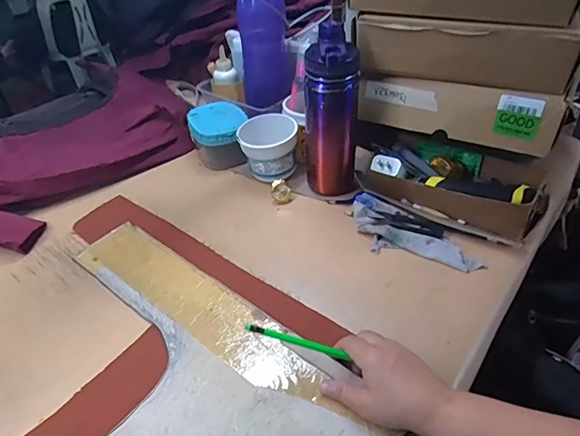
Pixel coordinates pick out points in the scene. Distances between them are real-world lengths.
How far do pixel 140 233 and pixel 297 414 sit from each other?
1.114ft

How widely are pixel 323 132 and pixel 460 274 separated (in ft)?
0.85

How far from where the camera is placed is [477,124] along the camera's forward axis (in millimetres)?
568

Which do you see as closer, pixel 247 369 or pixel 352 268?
pixel 247 369

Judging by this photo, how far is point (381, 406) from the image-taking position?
0.39 m

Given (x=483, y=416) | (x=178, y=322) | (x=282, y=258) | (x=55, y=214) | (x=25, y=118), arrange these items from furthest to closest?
(x=25, y=118) > (x=55, y=214) > (x=282, y=258) > (x=178, y=322) > (x=483, y=416)

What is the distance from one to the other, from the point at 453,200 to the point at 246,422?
1.221 ft

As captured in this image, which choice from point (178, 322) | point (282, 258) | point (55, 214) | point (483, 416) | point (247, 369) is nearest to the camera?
point (483, 416)

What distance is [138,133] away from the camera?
29.68 inches

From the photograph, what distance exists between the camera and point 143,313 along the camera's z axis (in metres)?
0.52

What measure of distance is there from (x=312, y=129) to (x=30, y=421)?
0.47 metres

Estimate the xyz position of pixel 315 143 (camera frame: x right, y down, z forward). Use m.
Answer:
(0.036, -0.106, 0.632)

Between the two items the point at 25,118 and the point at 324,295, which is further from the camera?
the point at 25,118

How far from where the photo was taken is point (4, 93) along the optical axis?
2.33 metres

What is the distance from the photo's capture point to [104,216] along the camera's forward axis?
0.66 metres

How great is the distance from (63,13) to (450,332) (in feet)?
8.36

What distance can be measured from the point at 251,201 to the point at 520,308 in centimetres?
40.1

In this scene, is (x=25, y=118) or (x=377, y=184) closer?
(x=377, y=184)

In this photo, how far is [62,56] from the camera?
2374 millimetres

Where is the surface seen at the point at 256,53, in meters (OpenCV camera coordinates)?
(-0.056, -0.275, 0.739)

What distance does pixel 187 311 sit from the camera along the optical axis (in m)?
0.51

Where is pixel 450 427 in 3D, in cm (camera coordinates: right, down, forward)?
(13.1, 17.1, 36.1)

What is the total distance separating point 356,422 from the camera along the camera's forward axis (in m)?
0.41
